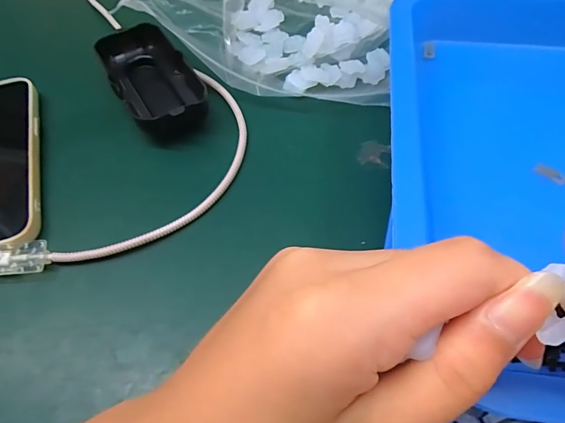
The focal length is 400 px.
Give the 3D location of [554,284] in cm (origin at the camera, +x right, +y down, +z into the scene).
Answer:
(6.3, 1.7, 9.2)

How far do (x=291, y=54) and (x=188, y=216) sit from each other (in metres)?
0.170

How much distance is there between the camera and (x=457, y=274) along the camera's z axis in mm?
91

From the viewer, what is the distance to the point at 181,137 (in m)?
0.279

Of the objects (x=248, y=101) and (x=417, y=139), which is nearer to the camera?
(x=417, y=139)

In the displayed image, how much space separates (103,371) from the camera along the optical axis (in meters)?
0.196

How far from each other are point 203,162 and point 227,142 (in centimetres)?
2.2

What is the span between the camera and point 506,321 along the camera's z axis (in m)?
0.093

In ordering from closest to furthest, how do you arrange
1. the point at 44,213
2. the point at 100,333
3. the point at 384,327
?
the point at 384,327
the point at 100,333
the point at 44,213

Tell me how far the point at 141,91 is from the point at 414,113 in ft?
0.664

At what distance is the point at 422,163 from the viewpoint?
184 mm

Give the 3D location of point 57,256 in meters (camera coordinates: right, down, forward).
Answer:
(-0.123, 0.024, 0.223)

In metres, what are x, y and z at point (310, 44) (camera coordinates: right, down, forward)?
(0.022, -0.132, 0.319)

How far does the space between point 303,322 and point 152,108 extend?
9.72 inches

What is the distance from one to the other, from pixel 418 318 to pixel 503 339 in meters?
0.023

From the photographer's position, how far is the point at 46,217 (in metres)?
0.248

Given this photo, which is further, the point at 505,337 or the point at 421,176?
the point at 421,176

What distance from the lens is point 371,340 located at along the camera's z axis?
0.278 feet

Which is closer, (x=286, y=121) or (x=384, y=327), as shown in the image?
(x=384, y=327)

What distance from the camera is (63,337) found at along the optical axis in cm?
20.3

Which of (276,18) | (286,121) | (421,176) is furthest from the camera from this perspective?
(276,18)

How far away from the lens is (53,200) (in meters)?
0.261

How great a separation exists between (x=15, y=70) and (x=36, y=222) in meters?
0.441
